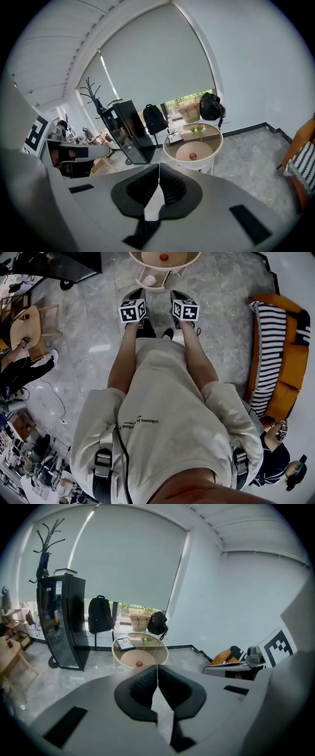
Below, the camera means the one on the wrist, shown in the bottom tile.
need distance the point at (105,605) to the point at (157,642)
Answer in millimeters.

About 931 mm apart.

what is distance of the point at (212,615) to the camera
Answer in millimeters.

Maybe 1604 mm.

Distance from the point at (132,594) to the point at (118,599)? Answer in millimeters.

That's roughly 234 mm.

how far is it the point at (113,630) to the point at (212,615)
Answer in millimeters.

My estimate is 2147 mm.

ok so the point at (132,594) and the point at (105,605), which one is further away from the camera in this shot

The farther one is the point at (132,594).

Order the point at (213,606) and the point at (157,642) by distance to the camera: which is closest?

The point at (157,642).

